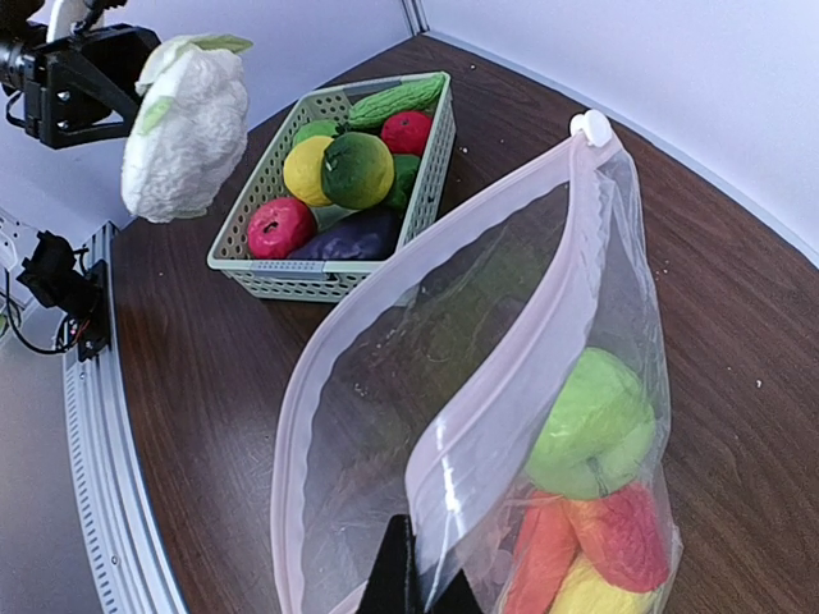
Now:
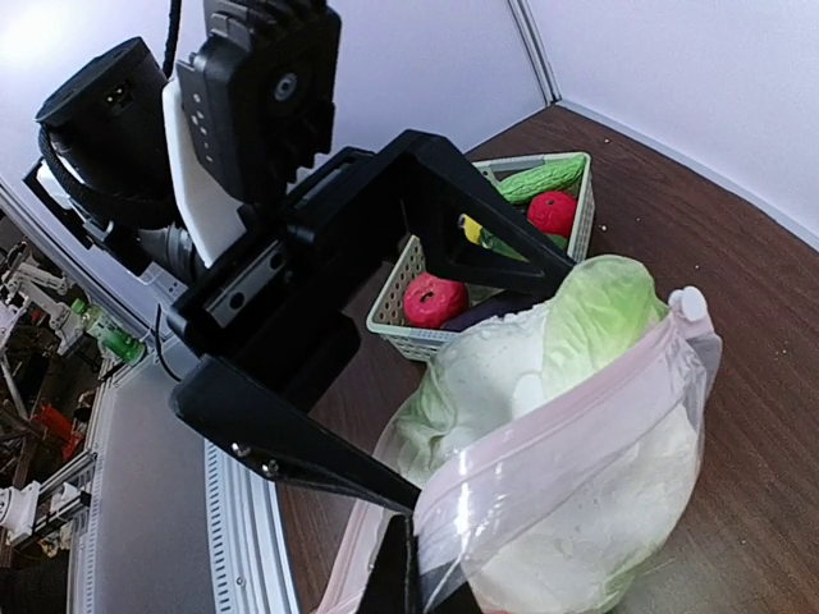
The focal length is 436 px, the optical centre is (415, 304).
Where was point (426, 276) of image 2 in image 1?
[271, 206]
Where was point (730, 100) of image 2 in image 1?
[606, 23]
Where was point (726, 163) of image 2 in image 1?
[600, 88]
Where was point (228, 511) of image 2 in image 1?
[94, 484]
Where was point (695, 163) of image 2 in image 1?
[567, 88]
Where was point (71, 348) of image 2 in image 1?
out of view
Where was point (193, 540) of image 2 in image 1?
[66, 522]
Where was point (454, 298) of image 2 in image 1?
[300, 226]
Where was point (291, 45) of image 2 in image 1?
moved
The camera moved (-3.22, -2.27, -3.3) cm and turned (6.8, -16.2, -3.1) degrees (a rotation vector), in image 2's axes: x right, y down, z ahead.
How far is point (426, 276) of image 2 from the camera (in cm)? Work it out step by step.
In image 1: (271, 206)
Lens distortion: too large to triangulate
Depth ≈ 50.0 cm
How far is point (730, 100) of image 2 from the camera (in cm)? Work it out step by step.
In image 1: (606, 23)
Lens distortion: too large to triangulate
Depth ≈ 39.9 cm
